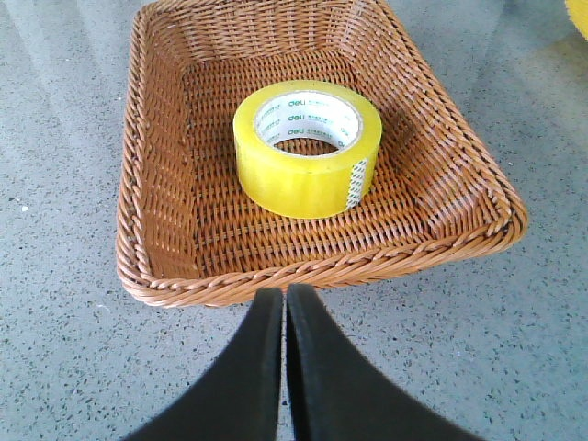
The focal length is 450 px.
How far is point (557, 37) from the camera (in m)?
0.53
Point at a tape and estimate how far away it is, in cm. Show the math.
Pixel: (290, 184)
Opposite edges: (236, 149), (378, 149)
Size in pixels = 378 − 236 = 142 px
Actual size ≈ 10.0 cm
Distance = focal length × actual size ÷ size in pixels = 450 × 10.0 ÷ 142 = 31.7 cm
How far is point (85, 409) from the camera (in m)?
0.26
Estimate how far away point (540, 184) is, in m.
0.38
